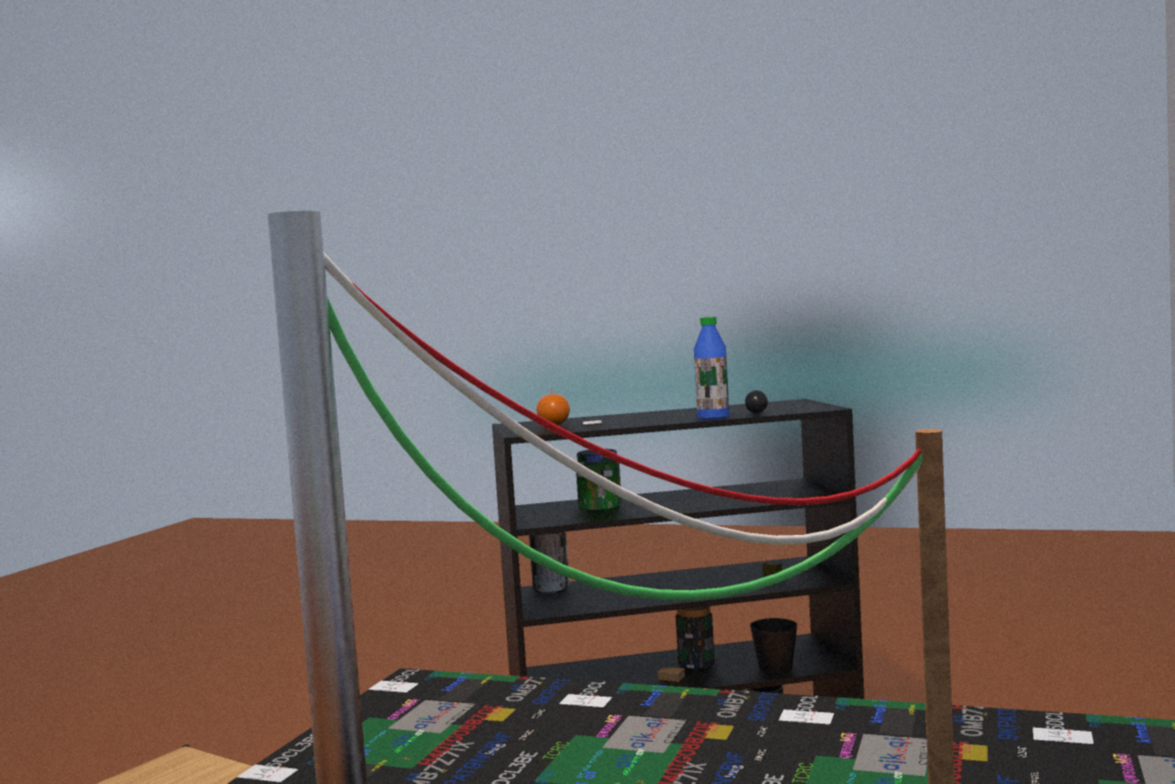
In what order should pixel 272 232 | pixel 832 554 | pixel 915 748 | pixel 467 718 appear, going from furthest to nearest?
pixel 467 718, pixel 915 748, pixel 832 554, pixel 272 232

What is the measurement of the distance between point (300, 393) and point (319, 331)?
24 millimetres

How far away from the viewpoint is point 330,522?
419 mm

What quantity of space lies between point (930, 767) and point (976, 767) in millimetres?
315

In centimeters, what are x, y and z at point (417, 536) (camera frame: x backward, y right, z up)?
(-512.8, -78.5, -66.6)

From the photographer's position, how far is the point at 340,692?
0.42 m

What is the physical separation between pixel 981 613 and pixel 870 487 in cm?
318.3

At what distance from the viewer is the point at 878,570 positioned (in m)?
4.03

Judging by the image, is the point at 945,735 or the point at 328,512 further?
the point at 945,735

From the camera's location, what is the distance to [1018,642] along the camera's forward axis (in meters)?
3.16

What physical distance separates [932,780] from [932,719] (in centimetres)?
3.2

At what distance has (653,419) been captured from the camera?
2063 millimetres

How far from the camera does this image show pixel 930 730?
54.8 centimetres

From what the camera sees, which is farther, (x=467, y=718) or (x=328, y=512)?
(x=467, y=718)

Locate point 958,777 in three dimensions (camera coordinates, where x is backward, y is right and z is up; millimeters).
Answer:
(-813, 271, -281)

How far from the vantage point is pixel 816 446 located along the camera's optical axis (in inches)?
85.85

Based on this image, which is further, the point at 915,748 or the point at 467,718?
the point at 467,718

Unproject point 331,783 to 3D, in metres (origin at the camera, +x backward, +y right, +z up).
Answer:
(-0.426, -0.098, -0.150)

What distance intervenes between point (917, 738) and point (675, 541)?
12.593 feet

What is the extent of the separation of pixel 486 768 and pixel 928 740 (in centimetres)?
43.1

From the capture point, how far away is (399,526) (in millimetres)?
5390

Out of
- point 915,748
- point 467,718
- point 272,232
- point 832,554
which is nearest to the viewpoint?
point 272,232

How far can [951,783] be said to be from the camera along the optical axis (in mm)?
548
